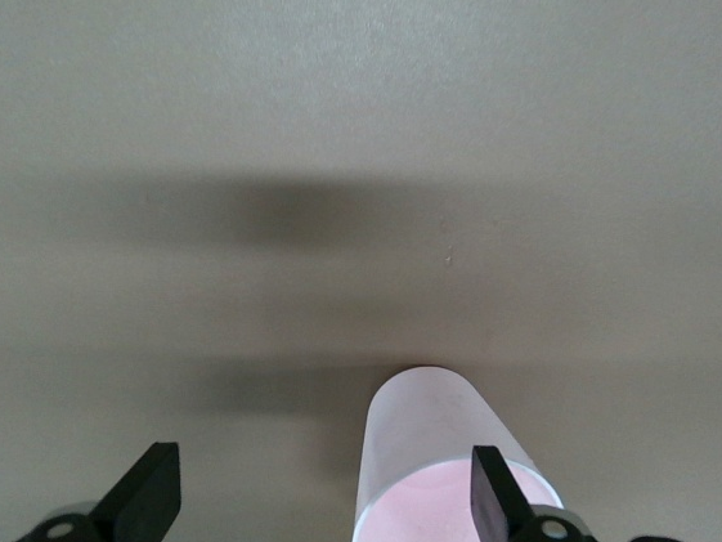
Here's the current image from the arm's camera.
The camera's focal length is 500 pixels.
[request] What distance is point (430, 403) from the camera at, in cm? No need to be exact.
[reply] The camera is separated from point (430, 403) by 20 cm.
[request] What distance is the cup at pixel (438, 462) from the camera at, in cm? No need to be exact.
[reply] The camera is separated from the cup at pixel (438, 462) by 16 cm.
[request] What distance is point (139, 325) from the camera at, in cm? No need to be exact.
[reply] The camera is separated from point (139, 325) by 23 cm.
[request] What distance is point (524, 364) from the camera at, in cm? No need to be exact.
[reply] The camera is separated from point (524, 364) by 25 cm.
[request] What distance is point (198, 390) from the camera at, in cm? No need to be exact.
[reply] The camera is separated from point (198, 390) by 24 cm.
